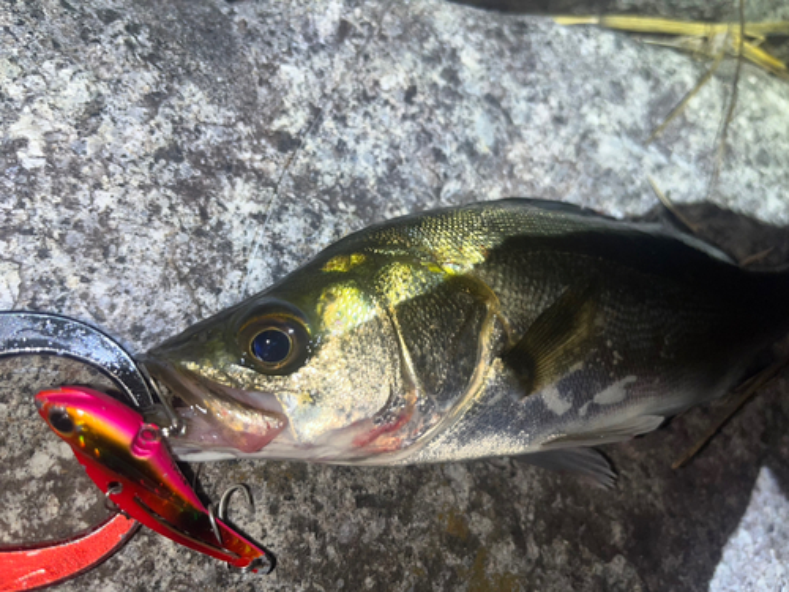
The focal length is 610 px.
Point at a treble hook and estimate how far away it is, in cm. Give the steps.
Location: (223, 517)
Edge pixels: (223, 493), (264, 573)
Apparent size = √((264 - 223)² + (573 - 493)²) = 90 px
Real size ≈ 2.4 cm
Distance = focal length · real size / apparent size = 610 · 2.4 / 90 = 16.3 cm
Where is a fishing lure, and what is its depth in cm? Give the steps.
Location: (141, 472)
Edge pixels: (46, 390), (270, 570)
Apparent size = √((270 - 46)² + (570 - 390)²) = 287 px
Real size ≈ 6.7 cm
Distance = focal length · real size / apparent size = 610 · 6.7 / 287 = 14.2 cm
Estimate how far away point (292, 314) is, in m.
0.14
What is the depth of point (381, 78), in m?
0.20
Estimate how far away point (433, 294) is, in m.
0.15
